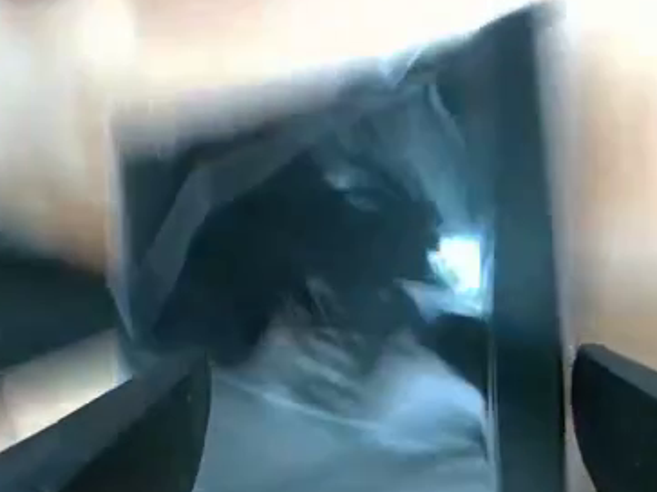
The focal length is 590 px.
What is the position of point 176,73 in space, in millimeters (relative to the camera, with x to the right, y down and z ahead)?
(-54, -61, 209)

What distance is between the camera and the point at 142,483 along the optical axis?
0.074 meters

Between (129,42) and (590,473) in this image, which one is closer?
(590,473)

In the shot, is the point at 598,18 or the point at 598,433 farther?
the point at 598,18

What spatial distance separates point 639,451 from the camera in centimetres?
7.9

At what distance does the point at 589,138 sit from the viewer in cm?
12.4

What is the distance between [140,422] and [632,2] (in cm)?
12.1

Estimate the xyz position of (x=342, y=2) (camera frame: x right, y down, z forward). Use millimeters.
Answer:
(4, -67, 164)

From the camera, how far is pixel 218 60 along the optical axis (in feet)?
0.642

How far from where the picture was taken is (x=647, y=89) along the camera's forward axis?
117 millimetres

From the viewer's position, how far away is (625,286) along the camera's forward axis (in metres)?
0.119

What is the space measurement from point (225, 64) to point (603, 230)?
0.422 feet

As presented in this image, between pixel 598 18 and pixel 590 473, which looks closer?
pixel 590 473

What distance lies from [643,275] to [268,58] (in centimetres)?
12.2

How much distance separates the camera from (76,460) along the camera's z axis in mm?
63

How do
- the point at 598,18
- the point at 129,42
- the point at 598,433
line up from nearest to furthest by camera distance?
the point at 598,433 < the point at 598,18 < the point at 129,42

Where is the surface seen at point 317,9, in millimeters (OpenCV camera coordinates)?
(-3, -68, 170)

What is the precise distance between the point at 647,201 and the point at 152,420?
0.332 feet

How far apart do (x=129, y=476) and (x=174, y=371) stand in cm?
2.2

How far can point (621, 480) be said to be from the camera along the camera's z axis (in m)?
0.083

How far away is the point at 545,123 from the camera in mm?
130

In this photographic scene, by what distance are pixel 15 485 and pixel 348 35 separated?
0.139m

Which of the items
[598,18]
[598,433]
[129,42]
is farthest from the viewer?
[129,42]
